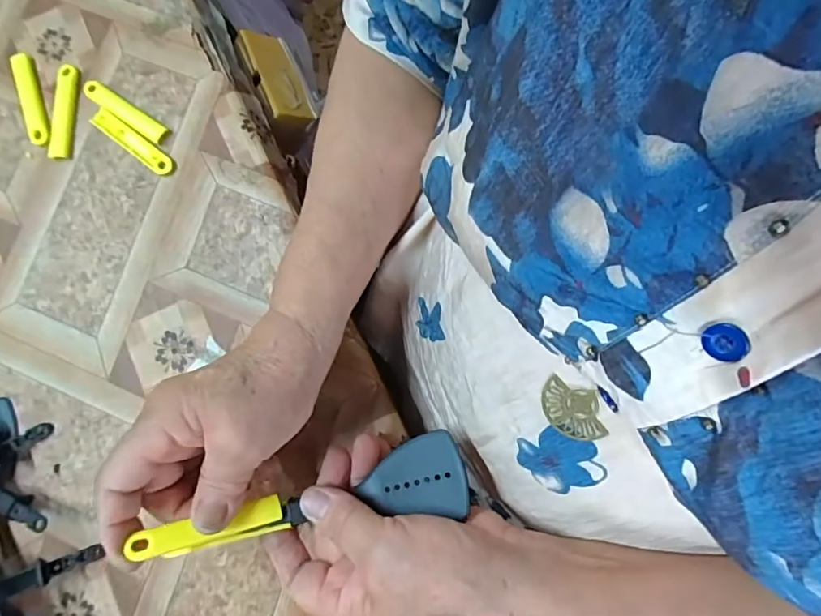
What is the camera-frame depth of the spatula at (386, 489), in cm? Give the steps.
Edge pixels: (125, 542), (470, 496)
True span parallel to the image plane ≈ 19.2 cm
Apparent span = sqrt((470 - 125)^2 + (542 - 496)^2) = 348 px
Focal length ≈ 500 px
Distance from the camera = focal length * true span / apparent span = 500 * 19.2 / 348 = 27.6 cm
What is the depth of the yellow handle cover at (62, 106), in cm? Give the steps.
Edge pixels: (70, 64), (59, 159)
True span parallel to the image plane ≈ 7.3 cm
Apparent span = sqrt((70 - 59)^2 + (159 - 64)^2) = 96 px
Distance from the camera = focal length * true span / apparent span = 500 * 7.3 / 96 = 38.0 cm
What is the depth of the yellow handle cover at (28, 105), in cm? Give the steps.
Edge pixels: (20, 52), (43, 146)
True span parallel to the image plane ≈ 7.4 cm
Apparent span = sqrt((43 - 20)^2 + (146 - 52)^2) = 97 px
Distance from the camera = focal length * true span / apparent span = 500 * 7.4 / 97 = 38.1 cm
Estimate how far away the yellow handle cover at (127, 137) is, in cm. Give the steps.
Edge pixels: (96, 113), (172, 173)
True span parallel to the image plane ≈ 7.2 cm
Apparent span = sqrt((172 - 96)^2 + (173 - 113)^2) = 97 px
Distance from the camera = focal length * true span / apparent span = 500 * 7.2 / 97 = 37.1 cm
